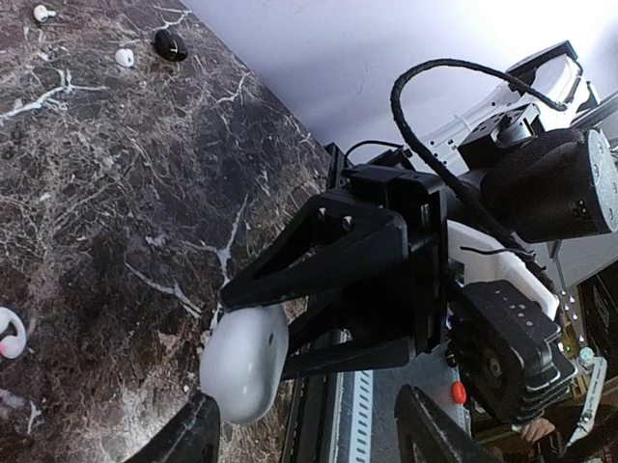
Query: I need to know: is pixel (159, 449) nearer the camera than pixel (284, 278) is? (Y/N)
Result: Y
Query: Let me know the depth of pixel (48, 367). (in centimetres) Round it. Spell it out.
Result: fourteen centimetres
Query: Going by depth from the camera, is pixel (415, 22) the nearer one relative to pixel (148, 87)? (Y/N)
Result: N
Query: Camera distance of pixel (473, 243), in centimetres? Round it. Spell it out.
Result: thirteen centimetres
Query: i need the depth for pixel (447, 104)
(in centimetres) Round it. Spell it out.
Result: sixty-two centimetres
Query: Find the distance between pixel (415, 22) and pixel (48, 367). (in centimetres) Round it. Spell it out.
Result: seventy-three centimetres
Query: Please compute the straight-line distance between pixel (159, 449) and pixel (473, 243). (in centimetres) Round it. Spell it out.
Result: fourteen centimetres
